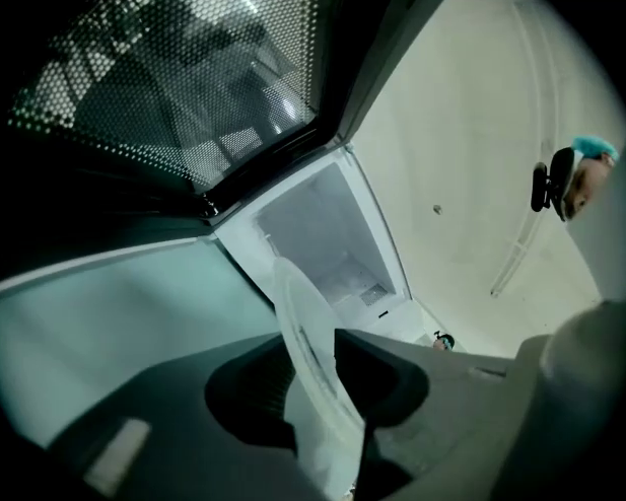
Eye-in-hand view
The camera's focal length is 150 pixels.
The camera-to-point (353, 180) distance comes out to 21.1 cm.
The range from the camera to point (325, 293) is 43.1 cm.
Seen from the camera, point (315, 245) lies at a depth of 50.7 cm.
